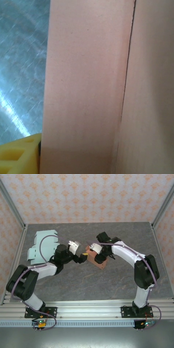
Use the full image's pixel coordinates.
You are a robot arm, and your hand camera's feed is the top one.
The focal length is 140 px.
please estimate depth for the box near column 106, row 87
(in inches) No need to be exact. 3 inches
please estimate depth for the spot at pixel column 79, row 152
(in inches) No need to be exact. 3 inches
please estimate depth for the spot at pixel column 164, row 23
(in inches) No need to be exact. 2 inches
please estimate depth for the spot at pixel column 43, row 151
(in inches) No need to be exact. 3 inches
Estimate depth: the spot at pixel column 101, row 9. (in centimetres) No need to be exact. 6 centimetres
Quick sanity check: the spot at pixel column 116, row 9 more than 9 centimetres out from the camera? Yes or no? No
